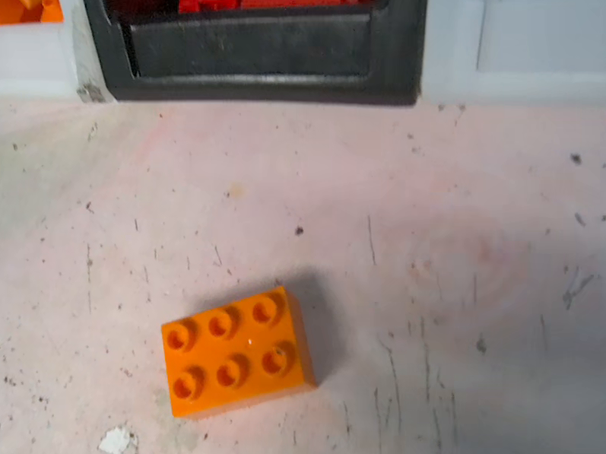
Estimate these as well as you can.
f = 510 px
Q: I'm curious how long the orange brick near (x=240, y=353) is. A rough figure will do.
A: 0.05 m
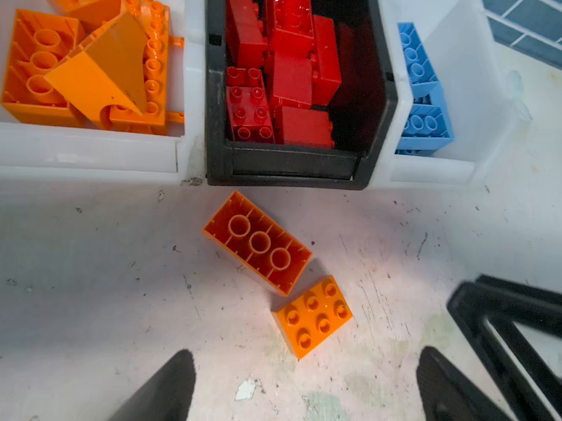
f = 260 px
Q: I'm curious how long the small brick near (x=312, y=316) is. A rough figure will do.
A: 0.05 m
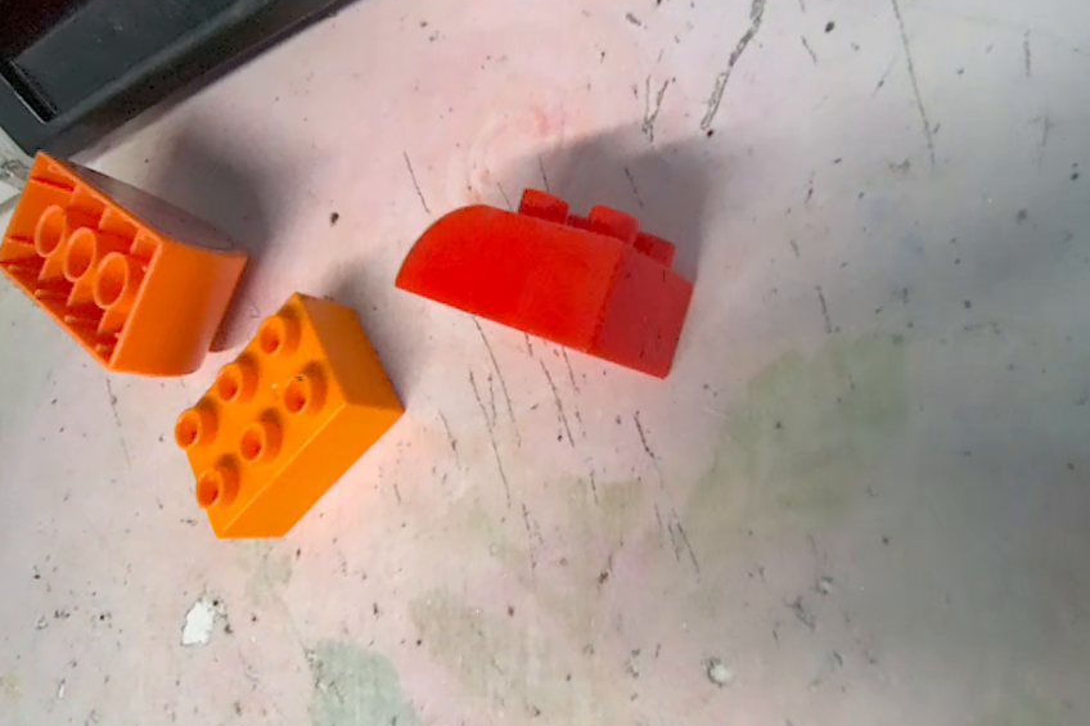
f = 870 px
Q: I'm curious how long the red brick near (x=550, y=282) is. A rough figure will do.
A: 0.05 m
